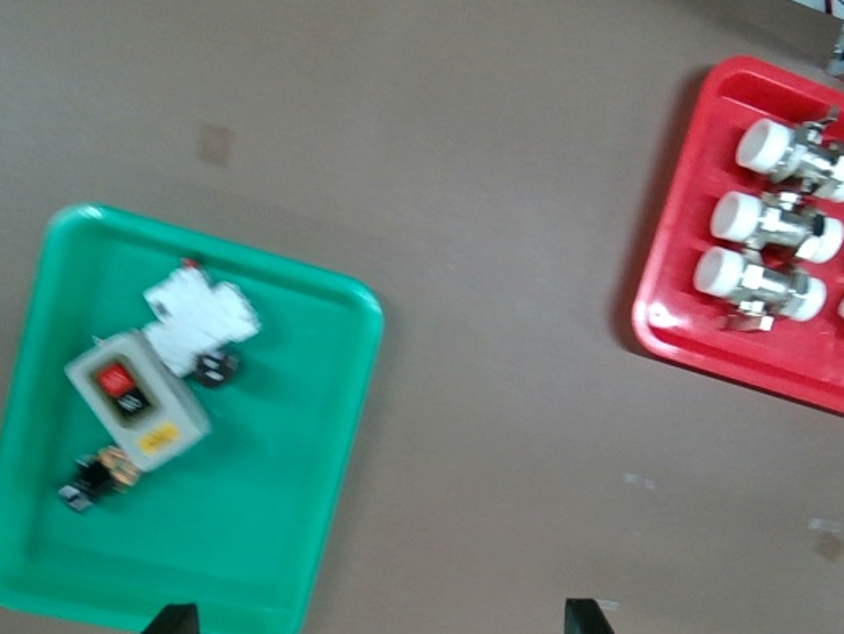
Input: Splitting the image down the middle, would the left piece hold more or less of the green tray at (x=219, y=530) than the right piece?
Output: more
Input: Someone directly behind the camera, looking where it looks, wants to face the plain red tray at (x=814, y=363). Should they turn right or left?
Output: right
